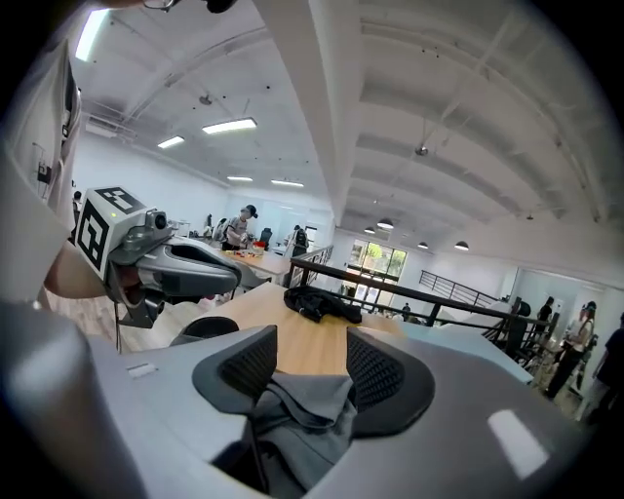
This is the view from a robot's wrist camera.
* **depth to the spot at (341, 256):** 7.031m
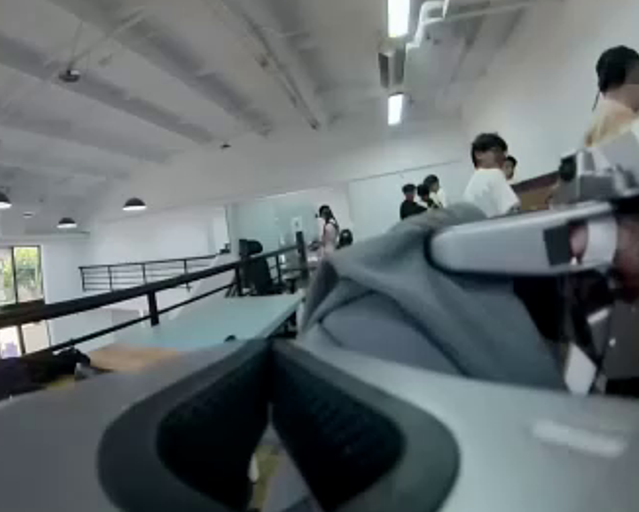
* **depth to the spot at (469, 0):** 1.733m
